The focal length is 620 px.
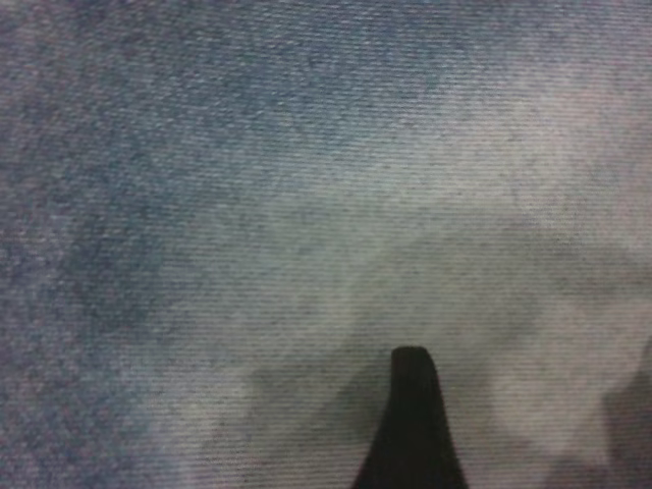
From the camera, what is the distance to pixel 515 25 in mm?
132

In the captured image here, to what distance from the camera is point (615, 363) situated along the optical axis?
0.128m

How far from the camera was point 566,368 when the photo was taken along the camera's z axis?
0.127m

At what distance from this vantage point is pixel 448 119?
12.9 centimetres

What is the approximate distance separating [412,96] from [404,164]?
0.014 metres

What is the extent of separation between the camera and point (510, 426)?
125mm

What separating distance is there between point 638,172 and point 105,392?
0.116m

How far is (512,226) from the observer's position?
128 mm

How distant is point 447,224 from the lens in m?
0.127

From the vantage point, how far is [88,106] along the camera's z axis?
0.399 ft

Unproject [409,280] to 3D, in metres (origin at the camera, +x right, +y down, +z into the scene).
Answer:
(0.016, 0.006, 0.126)

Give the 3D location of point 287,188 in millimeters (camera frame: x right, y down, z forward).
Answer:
(-9, -12, 125)

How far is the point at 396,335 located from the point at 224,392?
0.117 ft

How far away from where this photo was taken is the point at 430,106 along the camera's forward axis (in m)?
0.129

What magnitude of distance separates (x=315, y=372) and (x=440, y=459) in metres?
0.041

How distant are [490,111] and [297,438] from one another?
77mm

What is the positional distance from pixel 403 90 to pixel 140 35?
54 mm

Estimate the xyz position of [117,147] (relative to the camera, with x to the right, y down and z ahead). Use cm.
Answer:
(-4.1, -2.0, 12.2)
